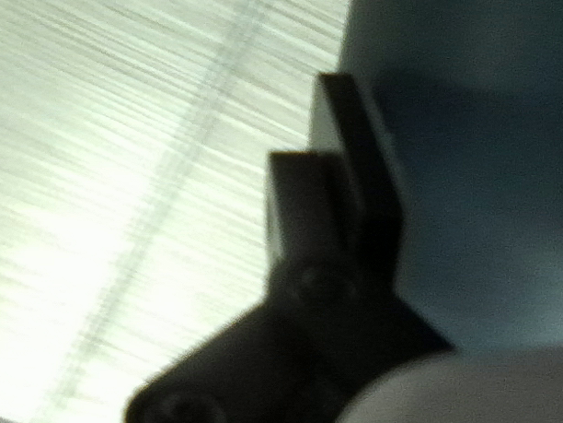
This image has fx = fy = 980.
<question>Say the depth of the spot at pixel 54,293. Measure in cm. A rough figure will do. Don't use digits.</question>
<answer>thirty-nine centimetres</answer>
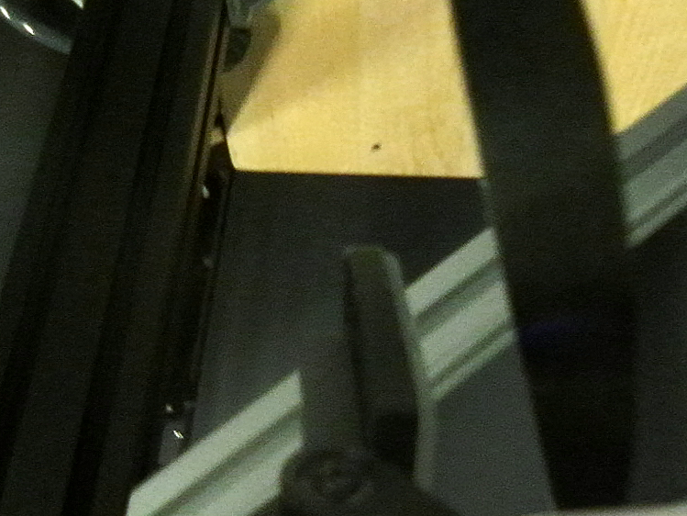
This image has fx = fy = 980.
<question>Say the depth of the spot at pixel 302,483. Measure in cm. A rough figure will do. Don't use digits.</question>
<answer>eleven centimetres</answer>
